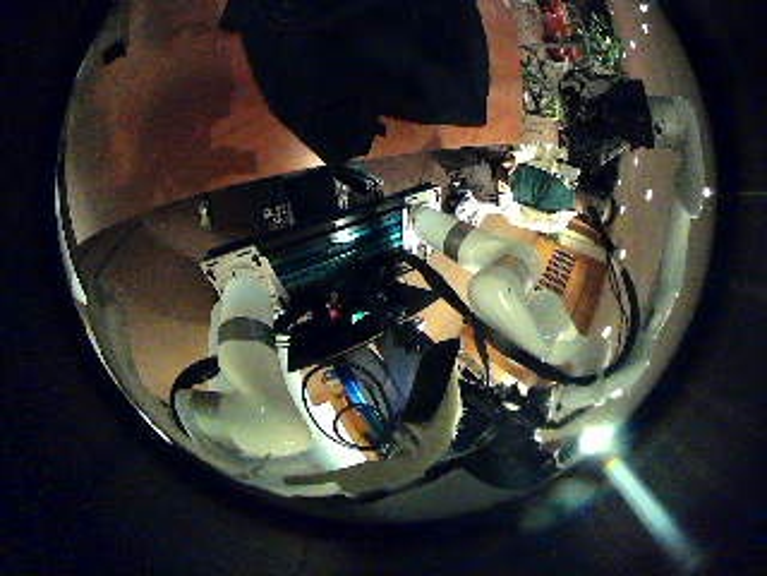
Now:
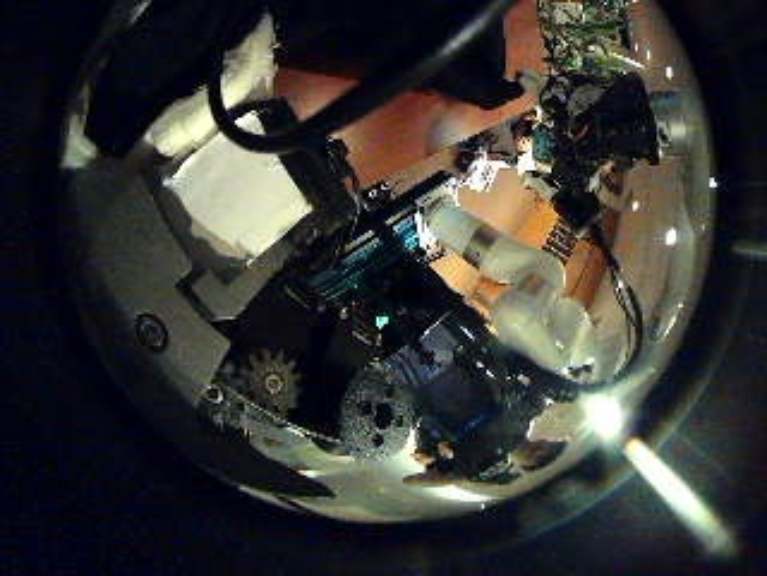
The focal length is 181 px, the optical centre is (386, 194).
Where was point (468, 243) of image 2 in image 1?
[446, 237]
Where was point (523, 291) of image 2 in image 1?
[499, 267]
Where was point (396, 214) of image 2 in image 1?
[386, 205]
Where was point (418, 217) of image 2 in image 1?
[404, 214]
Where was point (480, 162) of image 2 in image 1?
[468, 204]
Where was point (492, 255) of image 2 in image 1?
[468, 242]
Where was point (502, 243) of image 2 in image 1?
[478, 233]
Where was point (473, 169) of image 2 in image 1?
[459, 210]
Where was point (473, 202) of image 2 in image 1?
hidden
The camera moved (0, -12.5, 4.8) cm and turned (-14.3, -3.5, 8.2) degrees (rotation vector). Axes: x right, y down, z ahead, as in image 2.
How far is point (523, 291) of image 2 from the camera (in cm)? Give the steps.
Same point in image 1: (499, 267)
Lens distortion: too large to triangulate
Estimated depth ≈ 21.4 cm
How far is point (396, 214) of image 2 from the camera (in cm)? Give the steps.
Same point in image 1: (386, 205)
Lens distortion: small
With the camera's turn undone = (386, 205) rotated by (14.3, 3.5, -8.2) degrees = (395, 159)
Disparity in y = 159 - 214 = -55 px
Pixels from centre = 159 - 194 = -35 px
Depth = (focal length · move down - pixels from centre · move ahead) / disparity = (181 · (-12.5) - (-35) · 4.8) / (-55) = (-2262.5 - (-168)) / (-55) = -2094.5 / (-55) = 38.1 cm
